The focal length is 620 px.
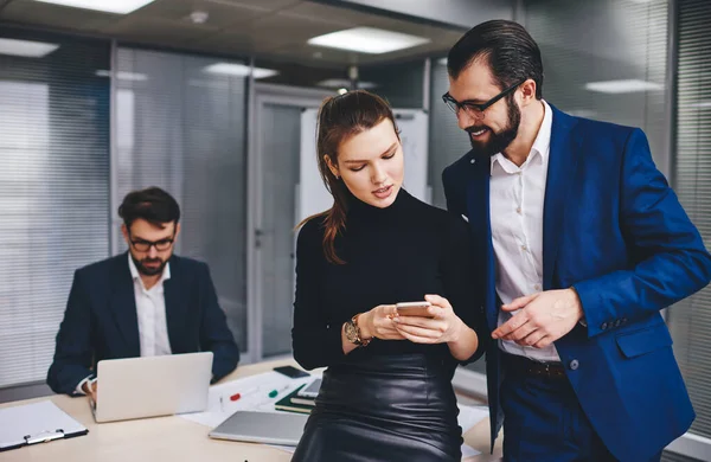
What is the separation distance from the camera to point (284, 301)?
20.5ft

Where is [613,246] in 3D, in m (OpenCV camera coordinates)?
(0.65, 0.04, 1.56)

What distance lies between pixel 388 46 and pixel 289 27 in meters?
0.98

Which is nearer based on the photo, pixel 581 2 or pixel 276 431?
pixel 276 431

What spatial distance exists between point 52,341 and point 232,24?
2812 mm

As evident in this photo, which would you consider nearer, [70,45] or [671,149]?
[671,149]

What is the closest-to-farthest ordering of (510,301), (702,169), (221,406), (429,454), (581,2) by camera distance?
(429,454), (510,301), (221,406), (702,169), (581,2)

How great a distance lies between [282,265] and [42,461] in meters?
4.49

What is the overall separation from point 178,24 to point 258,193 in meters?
1.81

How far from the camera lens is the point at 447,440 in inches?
59.6

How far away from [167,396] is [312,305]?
28.0 inches

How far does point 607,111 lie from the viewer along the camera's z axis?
376 centimetres

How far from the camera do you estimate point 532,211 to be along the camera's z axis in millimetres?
1699

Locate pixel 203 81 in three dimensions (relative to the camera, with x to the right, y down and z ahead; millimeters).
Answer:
(-1348, -1327, 5465)

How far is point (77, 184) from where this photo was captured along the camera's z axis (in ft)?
15.9

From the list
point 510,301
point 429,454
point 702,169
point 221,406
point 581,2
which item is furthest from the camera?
point 581,2

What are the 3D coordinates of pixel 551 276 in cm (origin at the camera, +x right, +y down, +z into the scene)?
(51, 12, 161)

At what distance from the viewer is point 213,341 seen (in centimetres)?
287

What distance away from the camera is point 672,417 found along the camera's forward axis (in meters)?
1.62

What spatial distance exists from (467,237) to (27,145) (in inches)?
161

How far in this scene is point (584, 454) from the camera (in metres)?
1.60

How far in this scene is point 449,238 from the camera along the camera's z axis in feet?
5.24

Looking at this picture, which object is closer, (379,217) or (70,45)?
(379,217)
